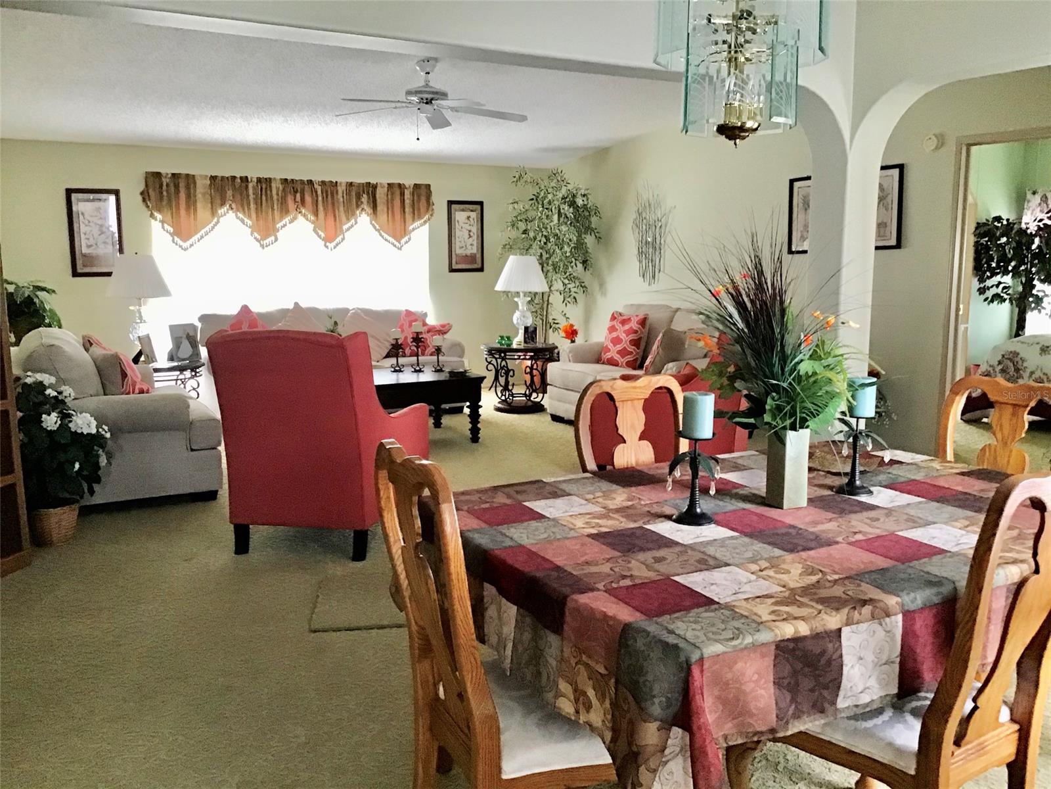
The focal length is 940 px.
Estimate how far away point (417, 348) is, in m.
7.364
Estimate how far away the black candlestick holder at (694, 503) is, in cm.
233.3
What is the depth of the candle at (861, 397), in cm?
258.8
